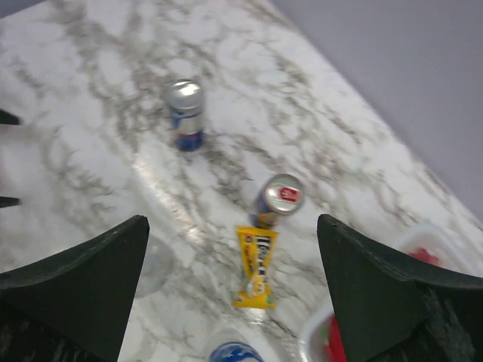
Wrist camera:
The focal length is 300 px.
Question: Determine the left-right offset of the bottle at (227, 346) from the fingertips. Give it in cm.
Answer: 1.1 centimetres to the left

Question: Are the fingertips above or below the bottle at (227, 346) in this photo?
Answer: above

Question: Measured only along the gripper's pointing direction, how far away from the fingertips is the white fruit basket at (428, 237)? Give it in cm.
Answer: ~12.1 centimetres

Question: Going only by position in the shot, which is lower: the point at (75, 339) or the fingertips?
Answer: the point at (75, 339)

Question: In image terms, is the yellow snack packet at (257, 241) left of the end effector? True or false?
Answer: false

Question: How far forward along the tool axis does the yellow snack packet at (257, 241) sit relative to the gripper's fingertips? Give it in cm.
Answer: ~13.9 centimetres

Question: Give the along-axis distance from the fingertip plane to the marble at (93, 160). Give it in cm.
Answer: ~25.5 centimetres

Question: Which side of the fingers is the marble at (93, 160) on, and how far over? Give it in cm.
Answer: 23.5 centimetres to the left

